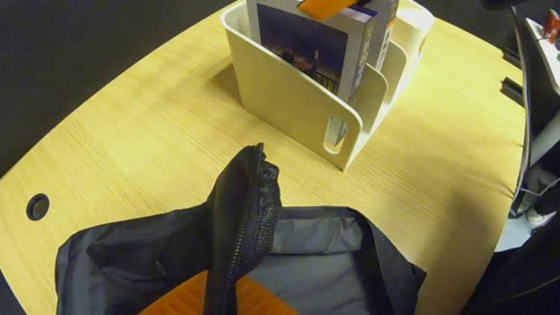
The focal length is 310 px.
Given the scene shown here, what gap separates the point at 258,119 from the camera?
19.68 inches

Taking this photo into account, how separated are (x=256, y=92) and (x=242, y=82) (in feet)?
0.096

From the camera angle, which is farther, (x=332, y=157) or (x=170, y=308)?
(x=332, y=157)

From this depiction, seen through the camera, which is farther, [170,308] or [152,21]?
[152,21]

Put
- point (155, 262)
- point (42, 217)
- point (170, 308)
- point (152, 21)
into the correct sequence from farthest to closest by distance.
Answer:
1. point (152, 21)
2. point (42, 217)
3. point (155, 262)
4. point (170, 308)

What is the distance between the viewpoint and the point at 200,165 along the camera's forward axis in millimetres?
448

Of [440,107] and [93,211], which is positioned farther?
[440,107]

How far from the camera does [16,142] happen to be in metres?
0.408

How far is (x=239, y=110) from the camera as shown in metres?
0.508

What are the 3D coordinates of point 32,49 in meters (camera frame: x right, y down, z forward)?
(-0.376, -0.202, 0.322)

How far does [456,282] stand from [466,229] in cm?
9.5

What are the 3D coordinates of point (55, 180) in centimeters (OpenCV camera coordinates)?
(-39.6, 4.8, 42.5)

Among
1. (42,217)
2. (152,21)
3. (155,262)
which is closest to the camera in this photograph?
(155,262)

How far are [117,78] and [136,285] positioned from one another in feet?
1.601

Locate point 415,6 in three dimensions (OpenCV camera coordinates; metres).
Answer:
(0.276, -0.319, 0.465)

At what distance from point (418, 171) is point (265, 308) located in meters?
0.415

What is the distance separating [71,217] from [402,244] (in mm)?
510

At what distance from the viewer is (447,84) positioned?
0.557 m

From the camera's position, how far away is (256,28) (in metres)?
0.371

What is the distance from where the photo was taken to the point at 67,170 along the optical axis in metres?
0.436

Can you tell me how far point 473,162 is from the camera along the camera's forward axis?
460 millimetres

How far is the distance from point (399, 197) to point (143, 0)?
0.583 m

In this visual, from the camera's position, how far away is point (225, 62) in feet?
1.881
